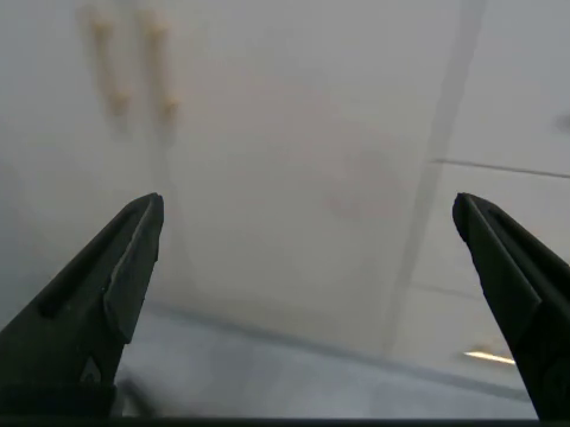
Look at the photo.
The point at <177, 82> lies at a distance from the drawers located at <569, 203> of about 48.6 centimeters.
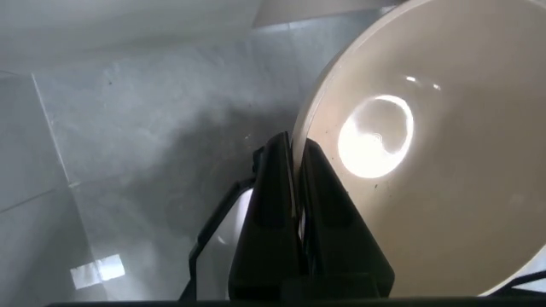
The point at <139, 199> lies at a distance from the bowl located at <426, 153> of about 63.8 centimeters.
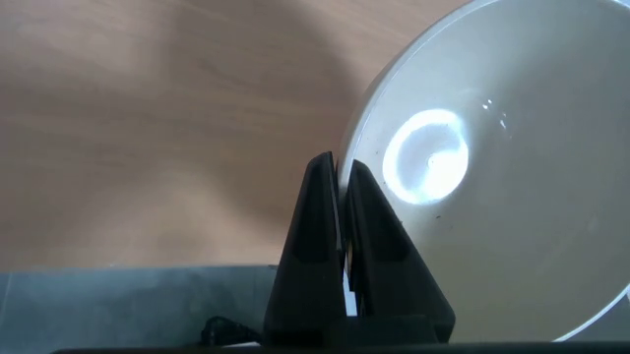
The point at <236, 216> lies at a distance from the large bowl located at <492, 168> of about 13.9 centimeters.
